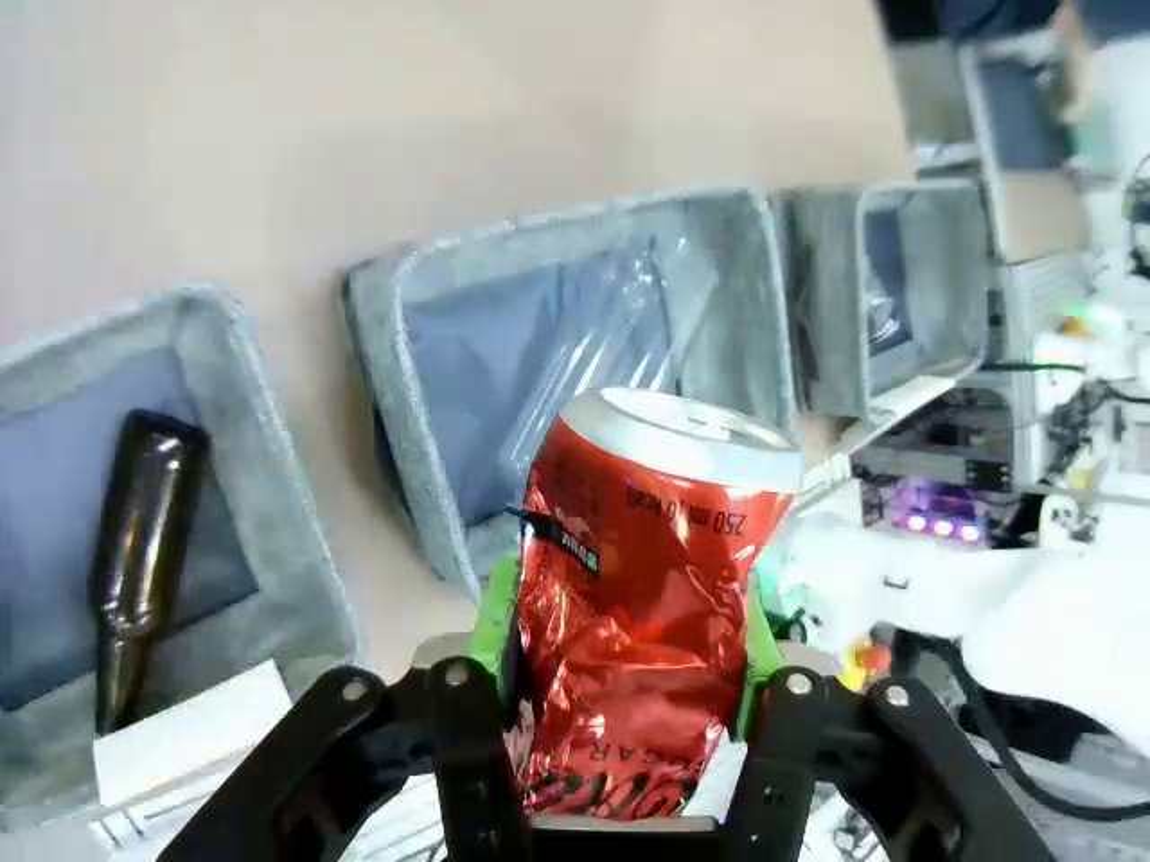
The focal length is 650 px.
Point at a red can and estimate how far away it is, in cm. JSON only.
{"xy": [647, 586], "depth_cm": 11.1}
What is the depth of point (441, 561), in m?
0.390
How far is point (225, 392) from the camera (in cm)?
33.6
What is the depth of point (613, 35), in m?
0.463
